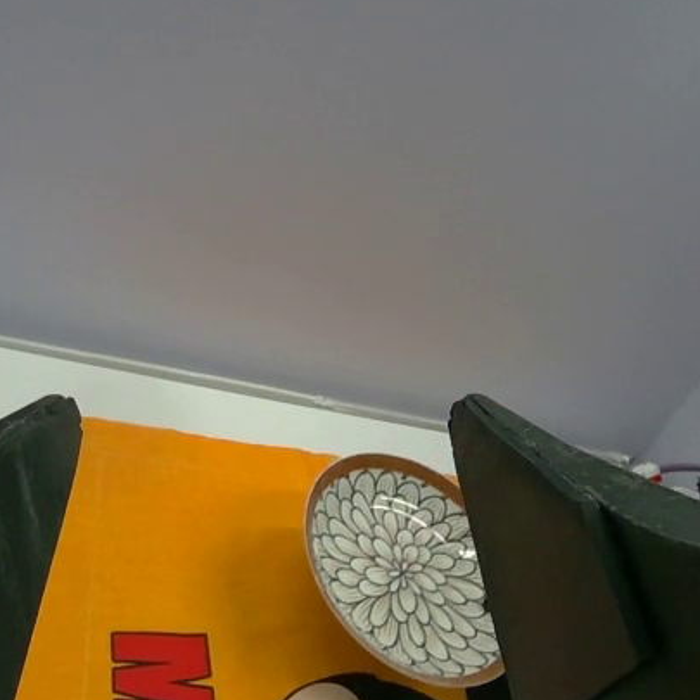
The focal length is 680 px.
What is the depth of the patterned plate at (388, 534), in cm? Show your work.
Real size ≈ 19.0 cm
Opposite edges: (367, 455), (423, 681)
Size in pixels = √((423 − 367)² + (681 − 455)²) = 233 px
Depth = focal length × real size ÷ size in pixels = 680 × 19.0 ÷ 233 = 55.5 cm
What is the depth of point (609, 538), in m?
0.078
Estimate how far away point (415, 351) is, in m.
0.874
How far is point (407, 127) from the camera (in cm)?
70.0
